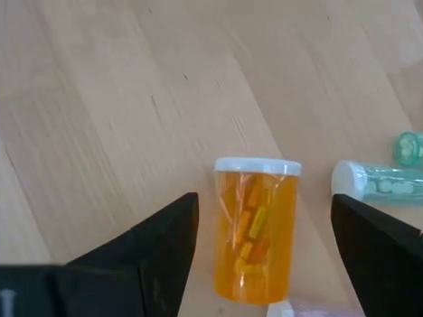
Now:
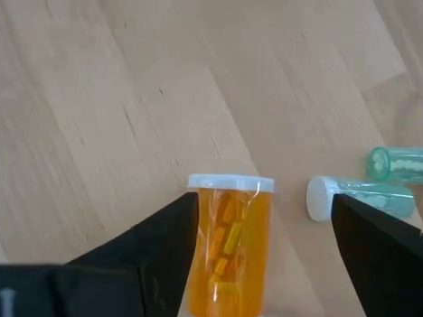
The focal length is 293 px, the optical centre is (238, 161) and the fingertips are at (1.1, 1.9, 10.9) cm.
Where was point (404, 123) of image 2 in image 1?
out of view
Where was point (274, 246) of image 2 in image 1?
[300, 230]
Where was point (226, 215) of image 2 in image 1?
[251, 199]
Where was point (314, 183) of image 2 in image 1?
[339, 168]
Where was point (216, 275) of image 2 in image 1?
[242, 259]
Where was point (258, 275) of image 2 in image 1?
[285, 258]
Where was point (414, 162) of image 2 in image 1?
out of view
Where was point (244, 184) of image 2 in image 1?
[271, 168]
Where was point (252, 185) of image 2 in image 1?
[279, 169]
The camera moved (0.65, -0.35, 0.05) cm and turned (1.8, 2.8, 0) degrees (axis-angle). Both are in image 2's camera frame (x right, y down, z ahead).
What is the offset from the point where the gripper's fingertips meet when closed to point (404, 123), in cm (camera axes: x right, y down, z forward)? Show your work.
In image 1: out of view, so can't triangulate
Depth ≈ 21.0 cm
Right of the camera = (x − centre x) × depth / focal length = (404 − 238) × 21.0 / 293 = 11.9 cm
Down from the camera = (y − centre y) × depth / focal length = (123 − 161) × 21.0 / 293 = -2.7 cm
From the fingertips = (right, down, depth) − fingertips = (11.9, -2.7, 21.0) − (1.1, 1.9, 10.9) = (10.8, -4.6, 10.1) cm
Between the fingers? no
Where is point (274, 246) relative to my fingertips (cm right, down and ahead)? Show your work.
In image 1: (300, 230)
Lens distortion: small, but there's too little parallax to triangulate reliably
Depth ≈ 17.8 cm
Right of the camera = (x − centre x) × depth / focal length = (274 − 238) × 17.8 / 293 = 2.2 cm
Down from the camera = (y − centre y) × depth / focal length = (246 − 161) × 17.8 / 293 = 5.2 cm
From the fingertips = (right, down, depth) − fingertips = (2.2, 5.2, 17.8) − (1.1, 1.9, 10.9) = (1.1, 3.3, 6.9) cm
Between the fingers? no
